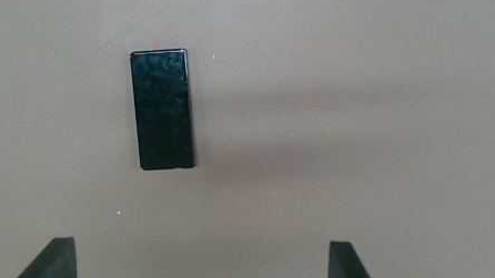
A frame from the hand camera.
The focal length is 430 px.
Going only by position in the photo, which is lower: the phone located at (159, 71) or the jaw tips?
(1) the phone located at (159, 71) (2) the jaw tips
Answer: 2
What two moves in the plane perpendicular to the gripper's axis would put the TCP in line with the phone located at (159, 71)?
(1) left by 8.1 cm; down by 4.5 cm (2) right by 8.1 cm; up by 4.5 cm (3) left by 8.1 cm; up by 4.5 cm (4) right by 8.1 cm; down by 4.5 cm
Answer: 3
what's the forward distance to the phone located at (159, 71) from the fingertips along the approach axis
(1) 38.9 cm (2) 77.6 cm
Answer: 1
